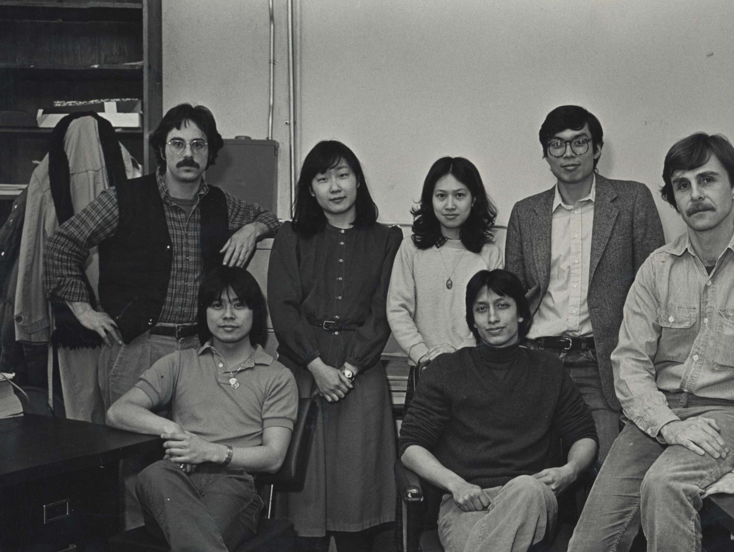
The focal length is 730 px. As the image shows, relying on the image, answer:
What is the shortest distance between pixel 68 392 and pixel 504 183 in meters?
1.78

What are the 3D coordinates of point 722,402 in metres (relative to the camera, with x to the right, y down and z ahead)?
(1.00, 0.36, 2.06)

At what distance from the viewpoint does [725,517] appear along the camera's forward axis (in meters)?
1.71

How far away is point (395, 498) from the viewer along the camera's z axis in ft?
8.13

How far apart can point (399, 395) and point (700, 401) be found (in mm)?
1013

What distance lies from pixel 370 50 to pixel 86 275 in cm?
134

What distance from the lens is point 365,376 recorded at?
2532mm

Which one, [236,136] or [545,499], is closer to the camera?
[545,499]

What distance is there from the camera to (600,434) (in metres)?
2.38

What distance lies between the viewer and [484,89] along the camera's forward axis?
9.15ft

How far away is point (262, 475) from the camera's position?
86.7 inches

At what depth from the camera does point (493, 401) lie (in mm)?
2195

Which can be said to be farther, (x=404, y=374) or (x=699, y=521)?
(x=404, y=374)

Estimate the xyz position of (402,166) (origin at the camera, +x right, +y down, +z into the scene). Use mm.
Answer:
(138, -425, 2825)

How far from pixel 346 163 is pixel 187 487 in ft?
3.95

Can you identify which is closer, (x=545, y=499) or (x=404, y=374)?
(x=545, y=499)

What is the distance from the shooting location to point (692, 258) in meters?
2.17

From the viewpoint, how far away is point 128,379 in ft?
8.41

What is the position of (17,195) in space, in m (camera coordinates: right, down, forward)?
(-1.14, -0.26, 2.40)

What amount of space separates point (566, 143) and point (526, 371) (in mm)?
834

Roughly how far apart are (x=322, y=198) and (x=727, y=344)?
1.37 m
